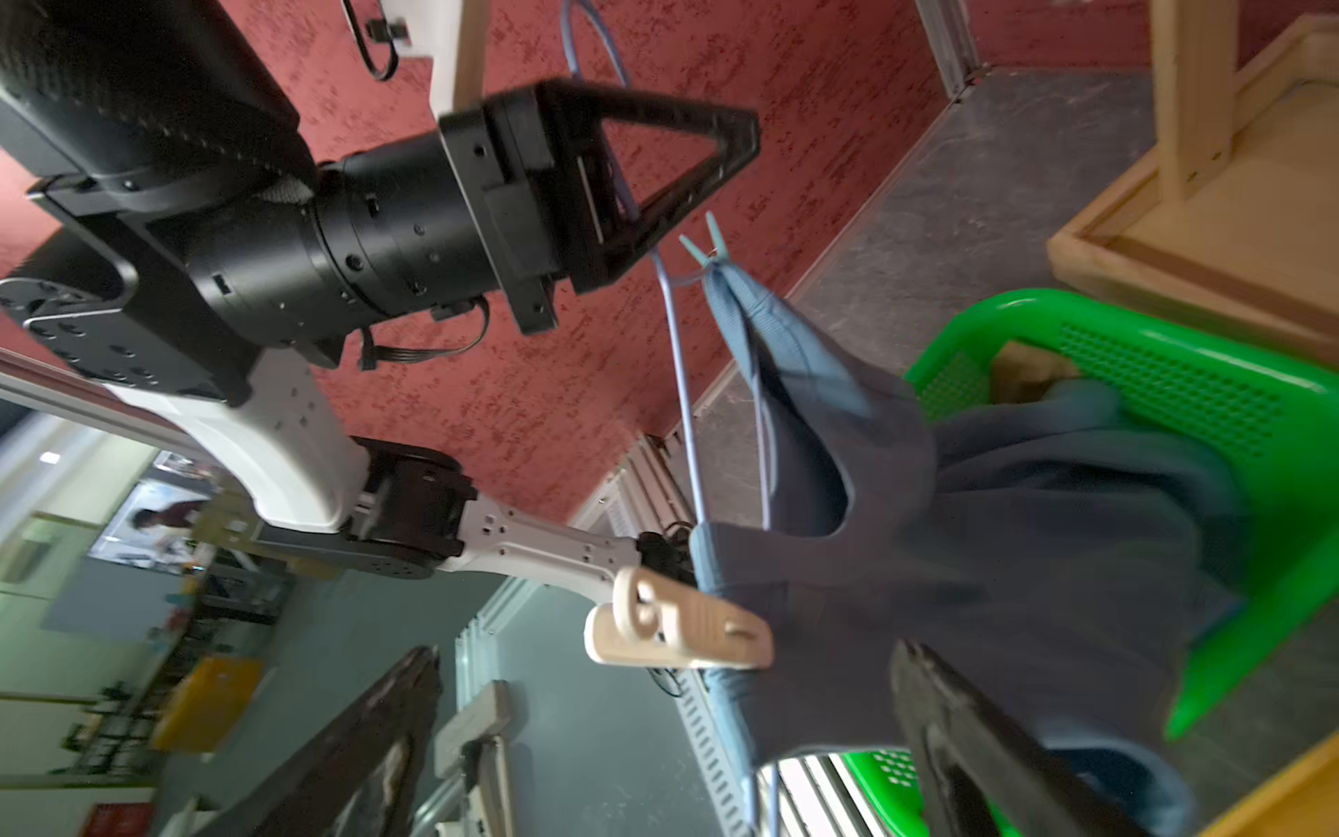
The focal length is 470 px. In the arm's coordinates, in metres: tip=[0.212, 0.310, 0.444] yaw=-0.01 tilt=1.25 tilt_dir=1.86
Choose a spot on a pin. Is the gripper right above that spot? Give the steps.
Pin: at (678, 630)
Spot straight below the gripper: (855, 725)
Error right in the picture ≈ -0.015 m
Error up in the picture ≈ 0.015 m
Picture right, in the arm's axes = (cos(yaw), sin(yaw)) = (cos(-0.01), sin(-0.01)) = (1.000, -0.010)
Picture up, in the arm's axes = (-sin(yaw), cos(yaw)) = (0.010, 1.000)
Move = error right · picture right + error up · picture up = -0.015 · (1.000, -0.010) + 0.015 · (0.010, 1.000) = (-0.015, 0.015) m
Target = tip + move = (0.212, 0.310) + (-0.015, 0.015) = (0.197, 0.325) m
Distance to move = √((-0.015)² + 0.015²) = 0.021 m
Lined up (within 0.02 m)? 0.021 ≥ 0.02, so no
